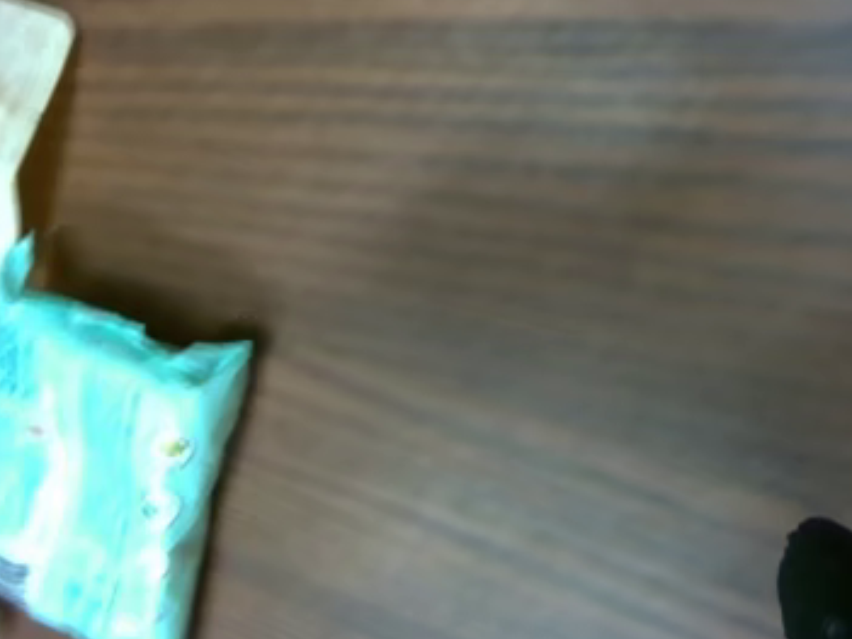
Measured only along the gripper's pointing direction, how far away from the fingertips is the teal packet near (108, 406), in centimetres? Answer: 9.6
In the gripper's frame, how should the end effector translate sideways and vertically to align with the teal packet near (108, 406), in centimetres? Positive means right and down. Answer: (-7.7, 4.5)
